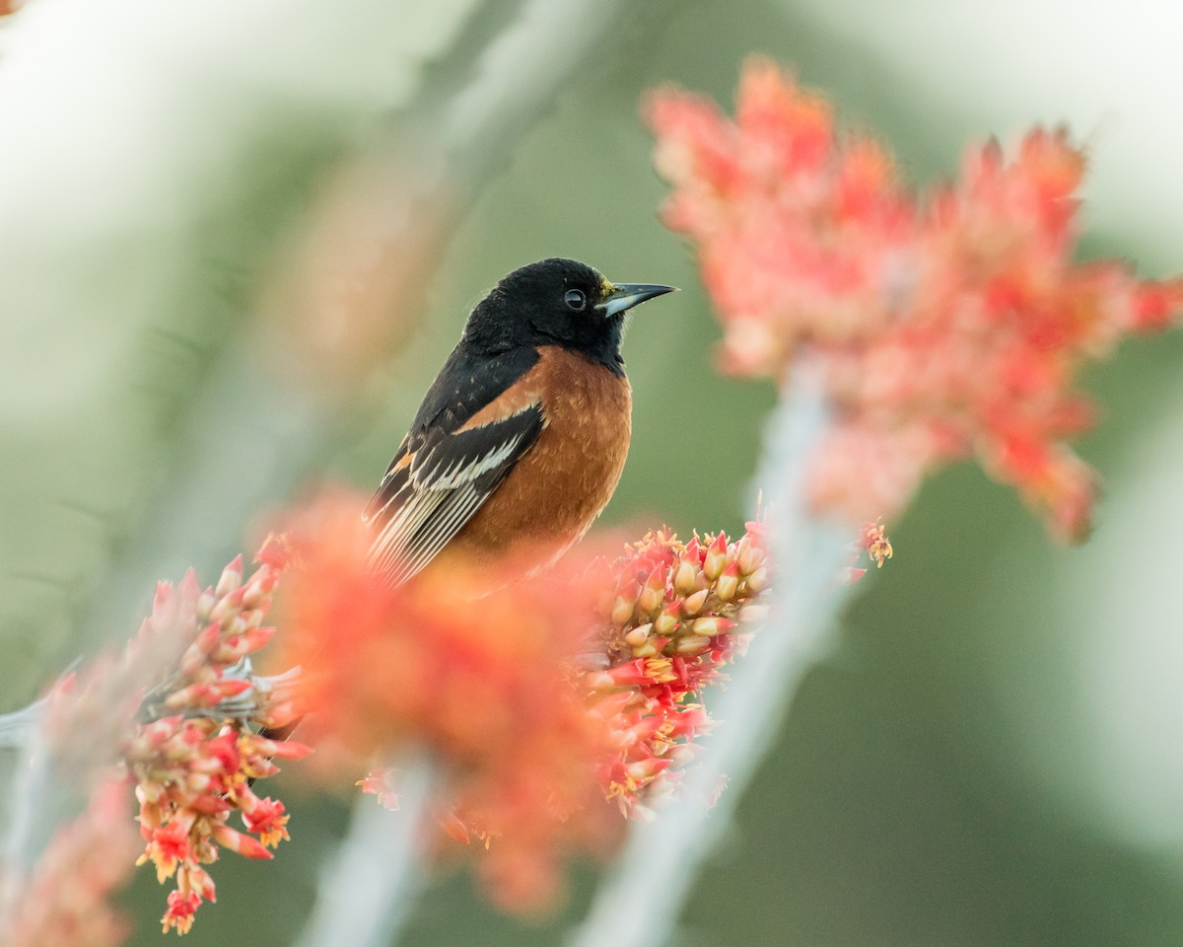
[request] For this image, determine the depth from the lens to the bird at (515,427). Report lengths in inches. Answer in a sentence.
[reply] Seen from the camera, the bird at (515,427) lies at a depth of 15.9 inches.
